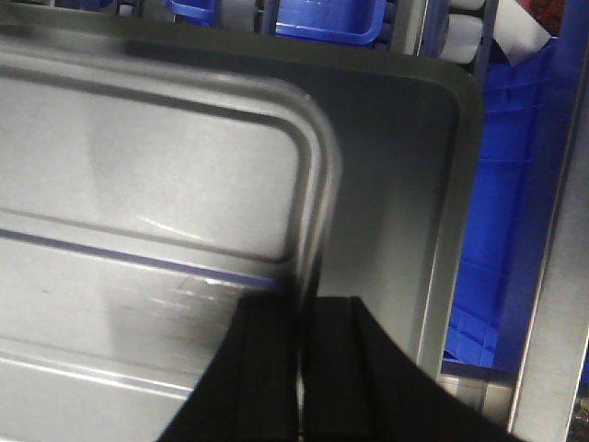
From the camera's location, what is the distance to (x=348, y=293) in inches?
10.04

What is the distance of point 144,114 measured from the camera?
0.396 feet

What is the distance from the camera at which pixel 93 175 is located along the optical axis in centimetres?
12.4

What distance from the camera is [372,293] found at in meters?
0.262

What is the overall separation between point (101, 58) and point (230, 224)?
55 millimetres

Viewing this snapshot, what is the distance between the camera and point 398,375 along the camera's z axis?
0.254ft

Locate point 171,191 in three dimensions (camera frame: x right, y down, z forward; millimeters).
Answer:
(-33, -4, 123)

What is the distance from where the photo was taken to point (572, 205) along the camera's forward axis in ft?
0.756

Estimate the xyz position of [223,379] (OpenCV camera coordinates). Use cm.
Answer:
(-1.2, 3.0, 8.0)

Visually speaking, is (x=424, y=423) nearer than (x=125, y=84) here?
Yes

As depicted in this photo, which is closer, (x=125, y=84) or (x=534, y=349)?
(x=125, y=84)

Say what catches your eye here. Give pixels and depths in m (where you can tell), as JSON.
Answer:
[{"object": "trays", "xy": [515, 184]}, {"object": "lip", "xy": [314, 212], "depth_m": 0.119}]

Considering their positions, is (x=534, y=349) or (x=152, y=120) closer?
(x=152, y=120)

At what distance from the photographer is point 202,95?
0.391 feet

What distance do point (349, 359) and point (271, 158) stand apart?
5.5 cm

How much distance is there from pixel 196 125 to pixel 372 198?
0.197 metres

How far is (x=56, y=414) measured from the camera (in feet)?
0.522

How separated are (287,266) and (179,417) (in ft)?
0.183
